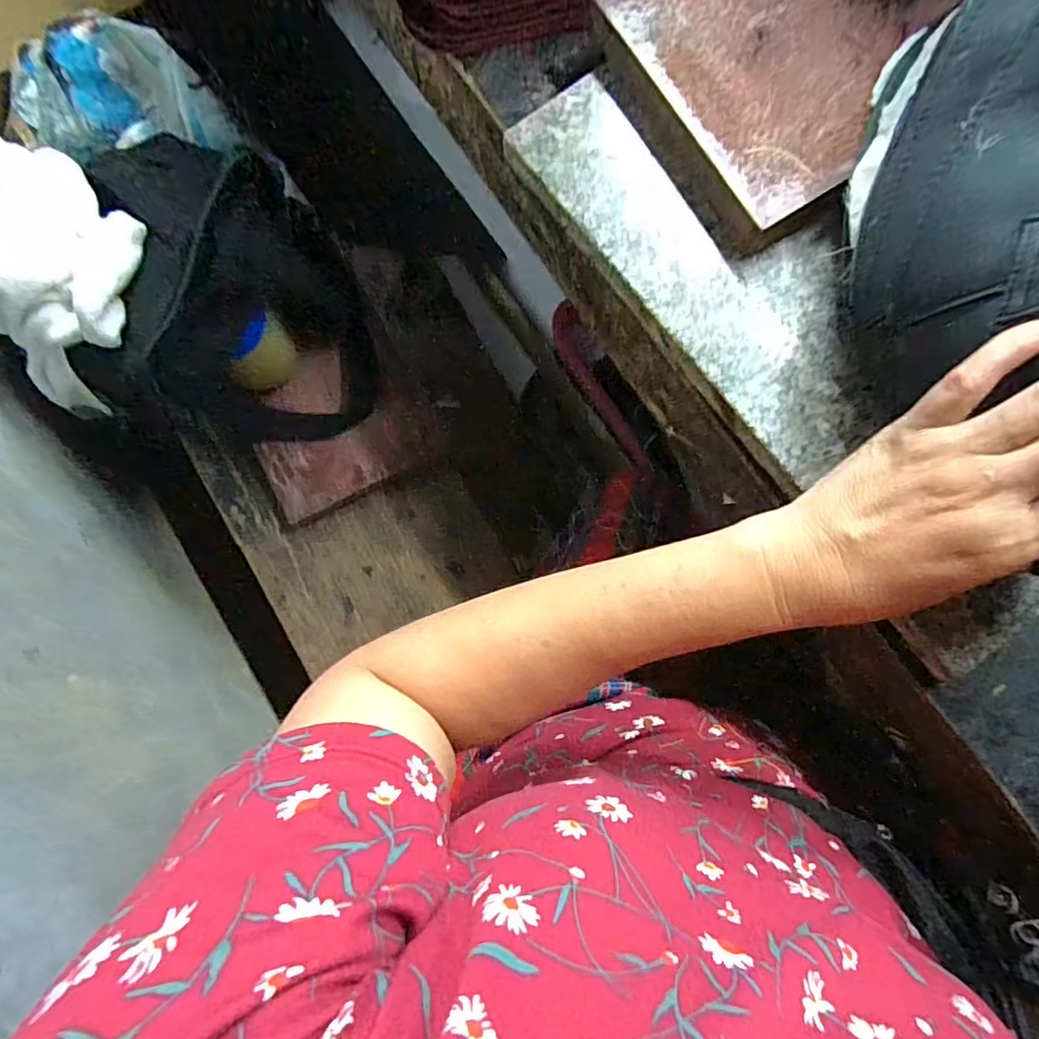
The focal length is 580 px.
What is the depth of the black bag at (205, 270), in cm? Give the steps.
Edge pixels: (70, 361), (378, 362)
Real span ≈ 28.3 cm
Apparent span = sqrt((378 - 70)^2 + (362 - 361)^2) = 308 px
Depth = focal length * real span / apparent span = 580 * 28.3 / 308 = 53.3 cm
